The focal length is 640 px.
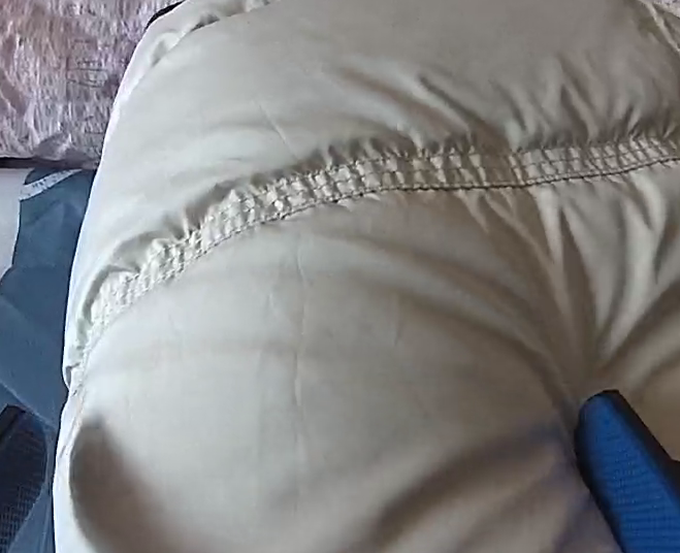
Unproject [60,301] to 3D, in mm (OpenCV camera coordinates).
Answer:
(-109, 11, 233)

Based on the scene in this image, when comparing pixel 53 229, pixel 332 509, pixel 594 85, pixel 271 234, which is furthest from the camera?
pixel 53 229

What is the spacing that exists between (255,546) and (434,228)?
0.06 metres

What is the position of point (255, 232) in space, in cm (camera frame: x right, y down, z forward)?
(-1.4, -0.7, 10.5)

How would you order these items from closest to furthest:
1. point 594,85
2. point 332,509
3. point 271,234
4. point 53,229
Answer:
point 332,509
point 271,234
point 594,85
point 53,229

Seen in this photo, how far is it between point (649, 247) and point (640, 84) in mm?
39

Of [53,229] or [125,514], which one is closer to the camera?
[125,514]

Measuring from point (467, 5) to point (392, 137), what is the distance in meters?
0.04

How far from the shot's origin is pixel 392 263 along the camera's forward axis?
0.10 metres

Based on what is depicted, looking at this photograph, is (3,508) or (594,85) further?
(594,85)

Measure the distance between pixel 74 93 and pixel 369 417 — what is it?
8.21 inches

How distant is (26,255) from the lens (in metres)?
0.25

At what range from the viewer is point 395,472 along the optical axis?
3.42 inches

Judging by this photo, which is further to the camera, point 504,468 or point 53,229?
point 53,229

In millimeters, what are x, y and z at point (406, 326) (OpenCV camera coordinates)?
(10, 8, 98)

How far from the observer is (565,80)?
0.409ft

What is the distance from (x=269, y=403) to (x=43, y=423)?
0.14 m

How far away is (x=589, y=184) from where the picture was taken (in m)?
0.12

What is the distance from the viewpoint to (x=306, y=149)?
0.362ft

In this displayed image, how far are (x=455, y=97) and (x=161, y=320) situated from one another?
6.8 cm

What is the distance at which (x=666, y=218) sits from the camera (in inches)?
4.85

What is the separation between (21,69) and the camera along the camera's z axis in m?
0.23

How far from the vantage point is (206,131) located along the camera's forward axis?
0.12 metres
